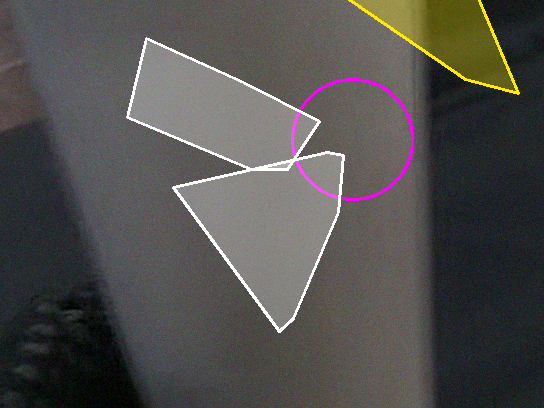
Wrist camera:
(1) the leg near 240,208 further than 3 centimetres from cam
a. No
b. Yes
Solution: b
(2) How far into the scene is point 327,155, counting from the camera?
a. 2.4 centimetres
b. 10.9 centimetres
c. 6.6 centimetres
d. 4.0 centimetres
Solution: c
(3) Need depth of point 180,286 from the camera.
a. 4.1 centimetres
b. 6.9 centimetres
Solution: b
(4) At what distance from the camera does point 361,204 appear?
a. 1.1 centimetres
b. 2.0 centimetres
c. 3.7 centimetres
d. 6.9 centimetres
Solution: d
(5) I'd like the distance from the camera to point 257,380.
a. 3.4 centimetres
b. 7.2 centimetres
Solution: b
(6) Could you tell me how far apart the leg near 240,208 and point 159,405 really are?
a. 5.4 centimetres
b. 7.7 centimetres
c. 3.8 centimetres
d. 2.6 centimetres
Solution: d
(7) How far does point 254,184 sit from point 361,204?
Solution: 1.1 centimetres
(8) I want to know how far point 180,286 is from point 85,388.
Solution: 1.7 centimetres
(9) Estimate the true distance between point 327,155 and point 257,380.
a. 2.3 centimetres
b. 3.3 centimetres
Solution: a
